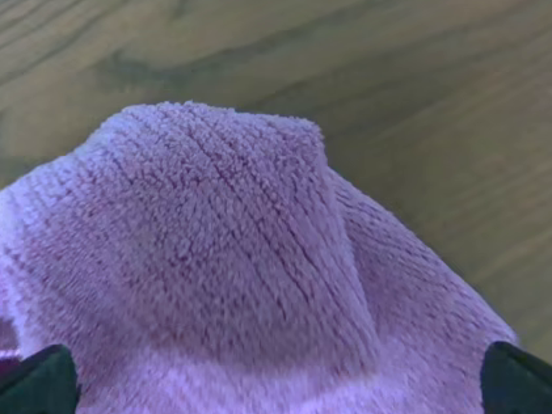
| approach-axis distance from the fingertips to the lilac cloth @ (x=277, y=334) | 33 mm |
